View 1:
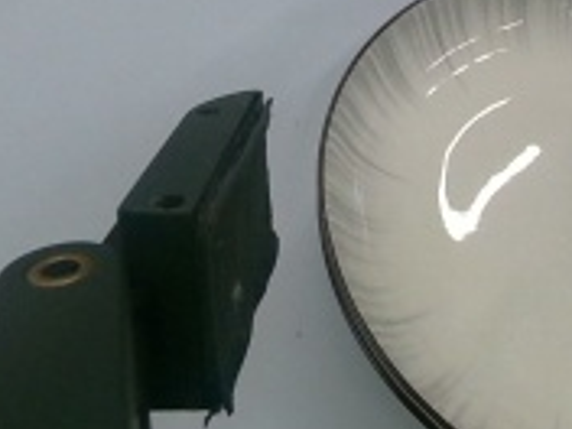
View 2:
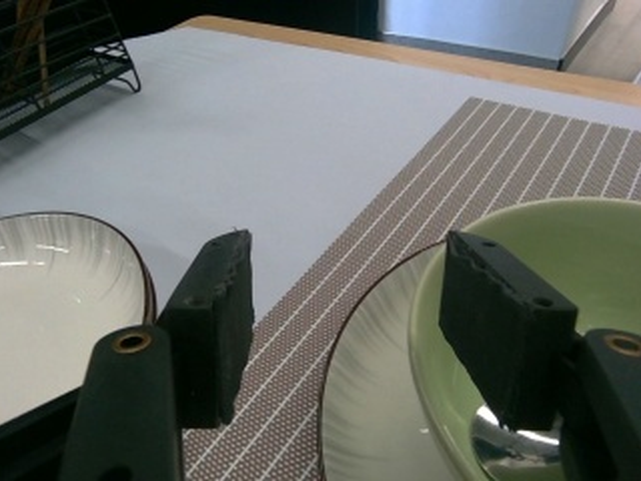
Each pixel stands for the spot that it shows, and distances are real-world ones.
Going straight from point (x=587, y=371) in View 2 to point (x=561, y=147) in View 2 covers 27.4cm.
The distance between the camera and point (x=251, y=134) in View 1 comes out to 9.9cm.
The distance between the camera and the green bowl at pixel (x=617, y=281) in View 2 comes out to 16.0cm.
